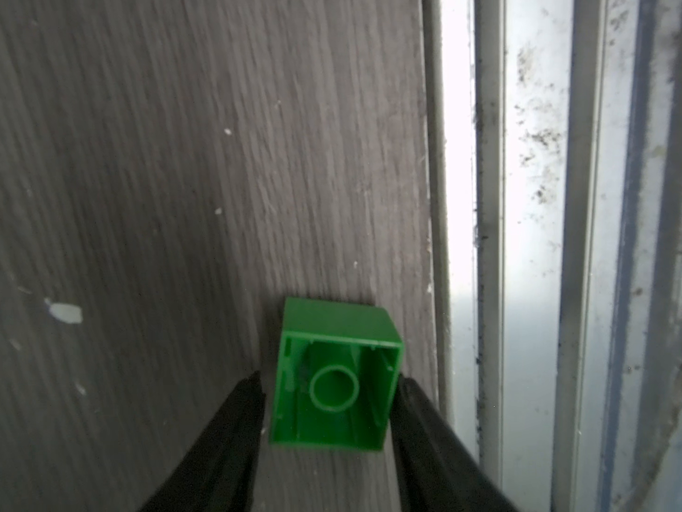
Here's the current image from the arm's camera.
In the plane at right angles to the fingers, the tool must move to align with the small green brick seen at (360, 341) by 1.0 cm to the right and 2.6 cm up.
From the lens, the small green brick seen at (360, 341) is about 8.1 cm away.
